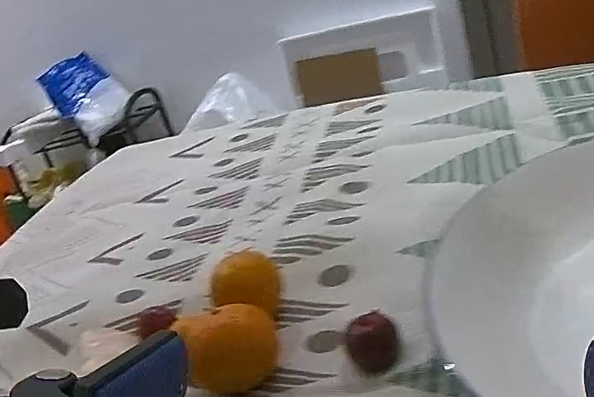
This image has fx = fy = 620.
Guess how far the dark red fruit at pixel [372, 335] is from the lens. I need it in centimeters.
Approximately 25.4 cm

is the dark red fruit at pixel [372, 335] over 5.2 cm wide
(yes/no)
No

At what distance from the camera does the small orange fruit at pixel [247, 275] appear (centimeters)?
Approximately 29.3 cm

